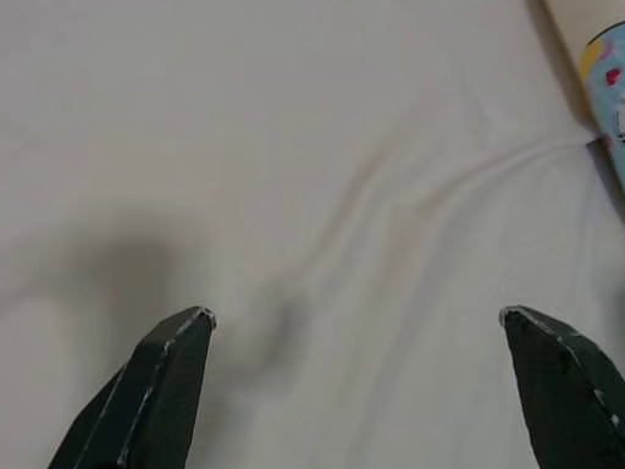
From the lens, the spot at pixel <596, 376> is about 8 cm away.
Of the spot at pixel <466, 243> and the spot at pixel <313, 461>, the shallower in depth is the spot at pixel <313, 461>.
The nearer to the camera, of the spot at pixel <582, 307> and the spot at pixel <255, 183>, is the spot at pixel <255, 183>.
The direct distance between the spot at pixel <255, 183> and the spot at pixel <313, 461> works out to 17 cm.
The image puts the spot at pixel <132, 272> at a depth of 27 cm.
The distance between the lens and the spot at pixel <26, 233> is 26 cm.
